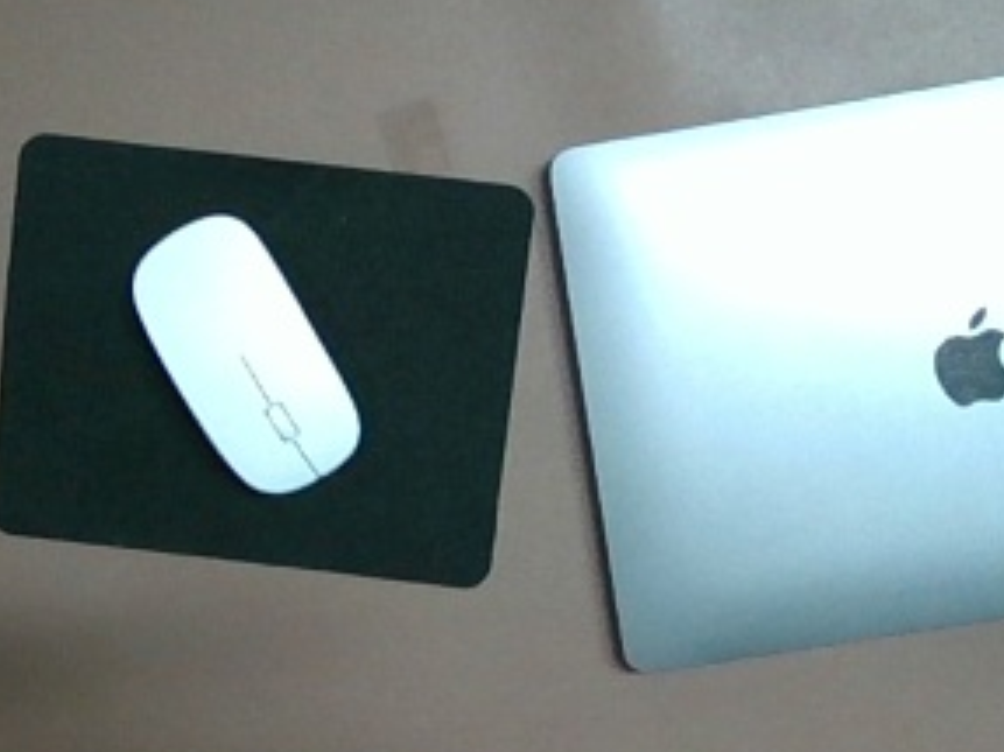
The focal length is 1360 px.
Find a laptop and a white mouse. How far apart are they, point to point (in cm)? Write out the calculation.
Laptop: at (991, 348), depth ≈ 52.8 cm
White mouse: at (253, 372), depth ≈ 52.2 cm
Gap across the image ≈ 28.8 cm
Depth gap = 52.8 − 52.2 = 0.6 cm
Distance = √(gap across the image² + depth gap²) = √(28.8² + 0.6²) = 28.8 cm
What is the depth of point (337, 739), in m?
0.559
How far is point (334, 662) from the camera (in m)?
0.556
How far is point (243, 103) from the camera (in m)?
0.533
